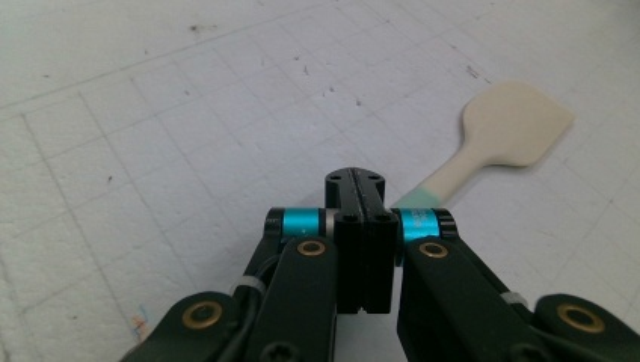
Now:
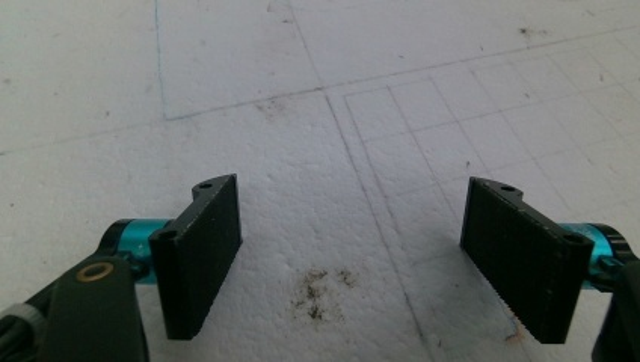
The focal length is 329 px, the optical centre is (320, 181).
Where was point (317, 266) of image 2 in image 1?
out of view
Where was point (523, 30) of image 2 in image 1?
[193, 28]
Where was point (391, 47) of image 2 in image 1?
[35, 67]
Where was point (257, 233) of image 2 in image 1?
out of view
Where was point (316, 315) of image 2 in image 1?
out of view
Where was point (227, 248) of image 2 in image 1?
out of view
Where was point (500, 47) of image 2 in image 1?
[166, 48]
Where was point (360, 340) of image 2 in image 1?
out of view
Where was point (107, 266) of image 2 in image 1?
on the gripper
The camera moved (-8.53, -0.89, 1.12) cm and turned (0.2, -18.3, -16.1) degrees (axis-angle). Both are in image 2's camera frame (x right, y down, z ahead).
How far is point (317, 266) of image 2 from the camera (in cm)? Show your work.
Same point in image 1: out of view, so can't triangulate
Depth by eye ≈ 10.0 cm
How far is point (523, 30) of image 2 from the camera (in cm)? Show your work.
Same point in image 1: (193, 28)
Lens distortion: small
With the camera's turn undone = (193, 28) rotated by (-0.2, 18.3, 16.1) degrees = (347, 23)
Shift in x = 347 - 523 = -176 px
Pixels from centre = 347 - 320 = 27 px
Depth = (focal length · move right - pixels from centre · move ahead) / shift = (329 · (-8.53) - 27 · 1.12) / (-176) = (-2806.37 - 30.24) / (-176) = -2836.61 / (-176) = 16.1 cm
